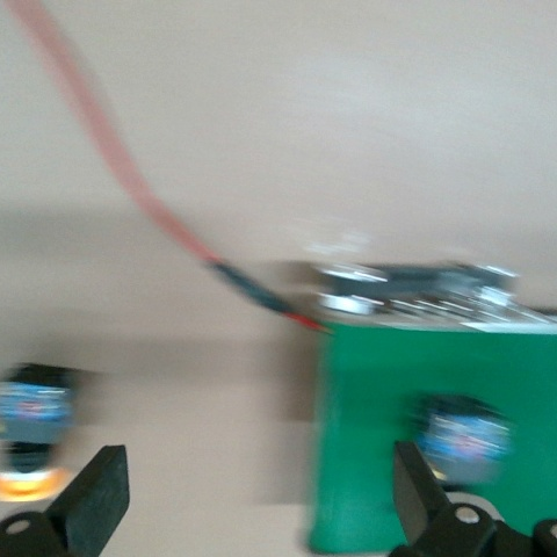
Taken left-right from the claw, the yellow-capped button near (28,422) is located 15 cm to the left.
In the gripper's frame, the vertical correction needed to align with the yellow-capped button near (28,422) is 3 cm down.
